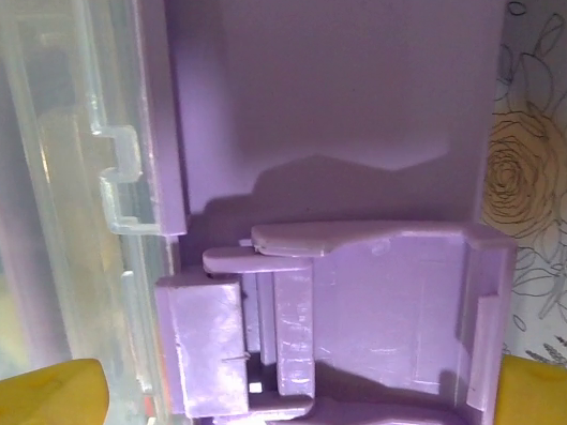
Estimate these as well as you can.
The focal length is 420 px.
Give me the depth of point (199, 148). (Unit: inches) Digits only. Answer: 3.2
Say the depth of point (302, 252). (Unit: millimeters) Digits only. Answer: 74
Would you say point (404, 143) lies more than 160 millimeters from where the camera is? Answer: no
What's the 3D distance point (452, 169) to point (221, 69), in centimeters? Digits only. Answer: 4.9
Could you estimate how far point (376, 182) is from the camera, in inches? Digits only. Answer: 3.3
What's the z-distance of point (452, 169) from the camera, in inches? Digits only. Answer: 3.3
